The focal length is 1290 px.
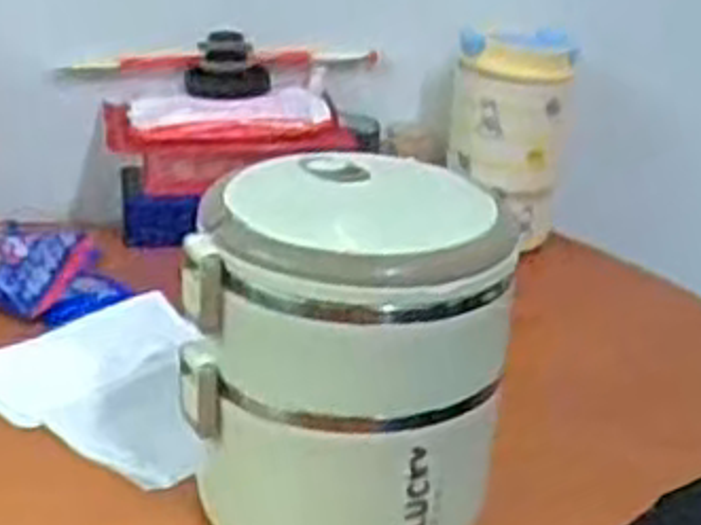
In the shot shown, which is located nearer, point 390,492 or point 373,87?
point 390,492

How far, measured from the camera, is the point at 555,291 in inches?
39.49

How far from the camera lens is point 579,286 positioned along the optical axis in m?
0.998

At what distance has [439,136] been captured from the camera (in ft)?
3.350

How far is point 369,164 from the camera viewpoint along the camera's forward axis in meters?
0.623

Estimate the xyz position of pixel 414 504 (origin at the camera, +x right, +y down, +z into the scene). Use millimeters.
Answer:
(29, 111, 589)

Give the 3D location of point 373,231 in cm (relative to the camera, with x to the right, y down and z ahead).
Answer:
(1.1, -1.4, 58.5)

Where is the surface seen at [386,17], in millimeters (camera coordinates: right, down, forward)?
(28, -191, 1010)

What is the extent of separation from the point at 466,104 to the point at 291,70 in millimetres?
131

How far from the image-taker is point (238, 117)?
0.915m

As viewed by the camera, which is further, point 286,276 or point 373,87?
point 373,87

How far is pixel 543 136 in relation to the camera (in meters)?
0.936

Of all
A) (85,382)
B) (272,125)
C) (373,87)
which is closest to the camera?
(85,382)

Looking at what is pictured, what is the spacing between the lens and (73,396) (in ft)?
2.423

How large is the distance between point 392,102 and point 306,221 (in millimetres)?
440

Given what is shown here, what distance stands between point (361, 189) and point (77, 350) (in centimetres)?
25.0

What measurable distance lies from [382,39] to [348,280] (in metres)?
0.466

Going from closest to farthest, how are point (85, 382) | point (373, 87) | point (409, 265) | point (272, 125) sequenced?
1. point (409, 265)
2. point (85, 382)
3. point (272, 125)
4. point (373, 87)

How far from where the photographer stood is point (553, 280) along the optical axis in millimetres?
1007

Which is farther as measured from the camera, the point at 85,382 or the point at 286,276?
the point at 85,382

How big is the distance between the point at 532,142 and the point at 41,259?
35.4cm

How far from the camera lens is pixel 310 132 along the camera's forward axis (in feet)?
3.005

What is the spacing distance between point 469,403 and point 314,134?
0.359m
